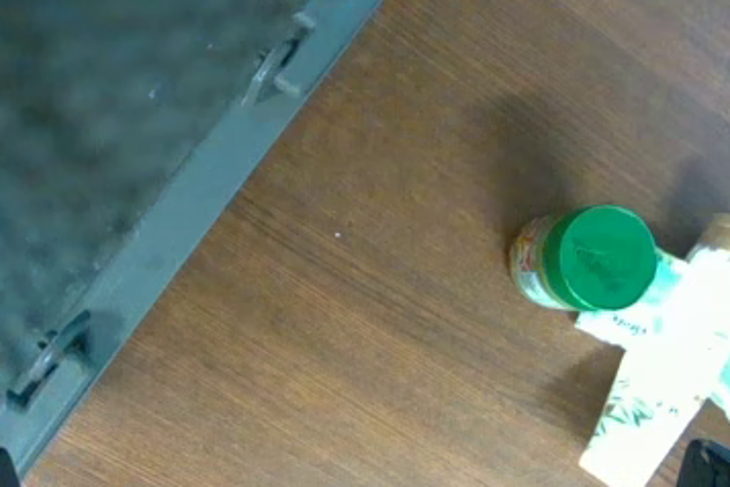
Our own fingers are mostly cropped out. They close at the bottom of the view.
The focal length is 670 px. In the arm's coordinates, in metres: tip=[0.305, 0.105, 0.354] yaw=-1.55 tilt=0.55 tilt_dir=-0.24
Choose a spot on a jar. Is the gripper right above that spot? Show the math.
Jar: pixel (585, 256)
Where the gripper would land: (267, 333)
Gap right in the picture ~ 0.189 m
Gap up in the picture ~ 0.051 m
Picture right, in the arm's axes = (cos(yaw), sin(yaw)) = (cos(-1.55), sin(-1.55)) = (0.021, -1.000)
Picture up, in the arm's axes = (-sin(yaw), cos(yaw)) = (1.000, 0.021)
Move = gap right * picture right + gap up * picture up = 0.189 * (0.021, -1.000) + 0.051 * (1.000, 0.021) = (0.055, -0.188) m
Target = tip + move = (0.305, 0.105) + (0.055, -0.188) = (0.360, -0.083) m
Distance to move = sqrt(0.055**2 + (-0.188)**2) = 0.196 m
Lined up (within 0.02 m)? 0.196 >= 0.02, so no
